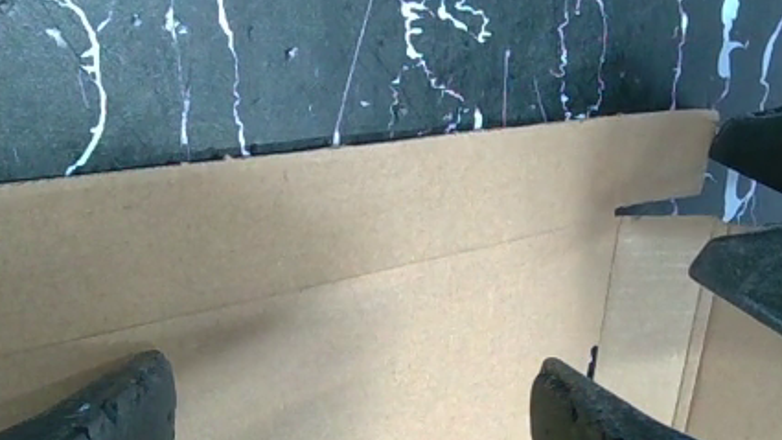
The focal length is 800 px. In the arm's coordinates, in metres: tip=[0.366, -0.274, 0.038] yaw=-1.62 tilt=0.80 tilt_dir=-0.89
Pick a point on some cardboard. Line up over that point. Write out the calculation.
Cardboard: at (354, 286)
Spot straight below the gripper: (282, 330)
Gap right in the image ≈ 0.018 m
Gap up in the image ≈ 0.005 m
Image right, in the arm's axes = (cos(yaw), sin(yaw)) = (cos(-1.62), sin(-1.62)) = (-0.049, -0.999)
Image up, in the arm's axes = (-sin(yaw), cos(yaw)) = (0.999, -0.049)
Move = gap right · image right + gap up · image up = 0.018 · (-0.049, -0.999) + 0.005 · (0.999, -0.049) = (0.004, -0.018) m
New position = tip + move = (0.366, -0.274) + (0.004, -0.018) = (0.370, -0.292) m
Distance to move = √(0.004² + (-0.018)²) = 0.018 m
Lined up to begin with (within 0.02 m)? 0.018 < 0.02, so yes
